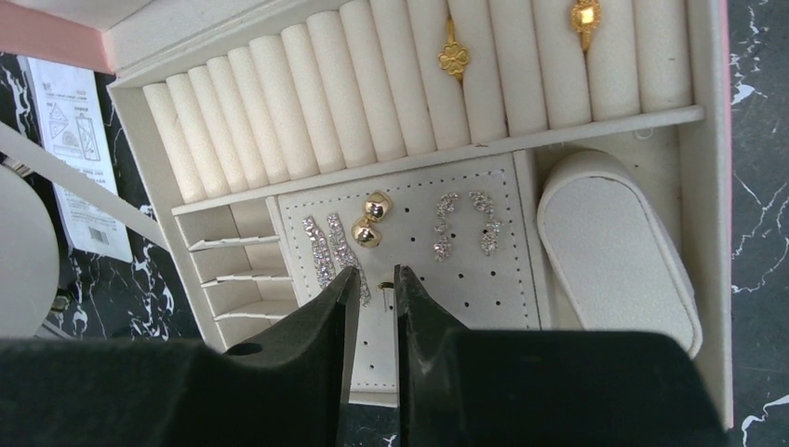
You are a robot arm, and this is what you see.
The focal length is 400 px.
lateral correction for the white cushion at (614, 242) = Right: 0.074m
